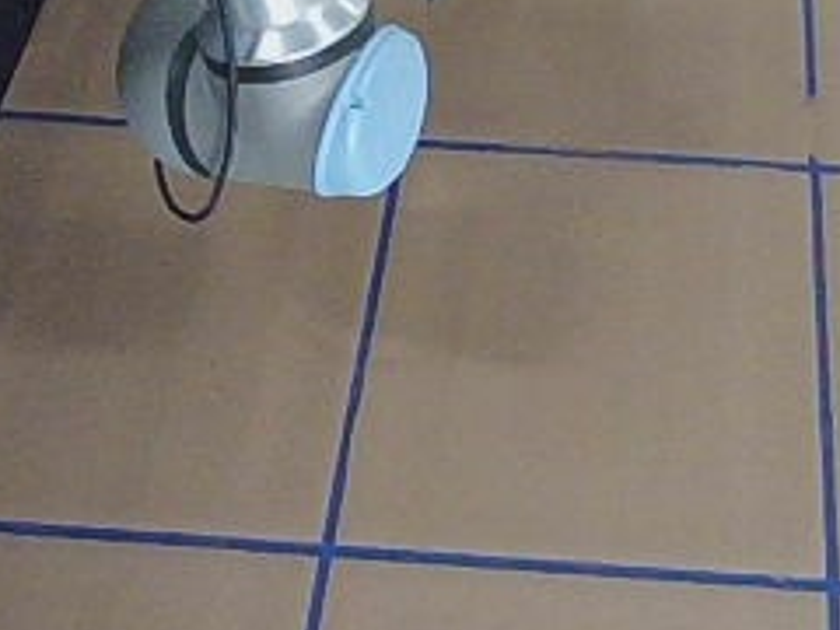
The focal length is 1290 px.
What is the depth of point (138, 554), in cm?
101.9
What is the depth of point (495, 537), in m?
1.027
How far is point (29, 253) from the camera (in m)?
1.175
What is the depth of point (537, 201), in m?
1.212
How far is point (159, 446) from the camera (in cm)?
107.2
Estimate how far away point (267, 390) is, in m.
1.100
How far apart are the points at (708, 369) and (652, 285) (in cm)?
9.5
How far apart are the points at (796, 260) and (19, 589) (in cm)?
70.2
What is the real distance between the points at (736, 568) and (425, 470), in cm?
26.2
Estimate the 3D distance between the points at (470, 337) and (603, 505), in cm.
19.1
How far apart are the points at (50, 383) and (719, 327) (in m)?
0.576
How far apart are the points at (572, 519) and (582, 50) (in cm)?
49.4
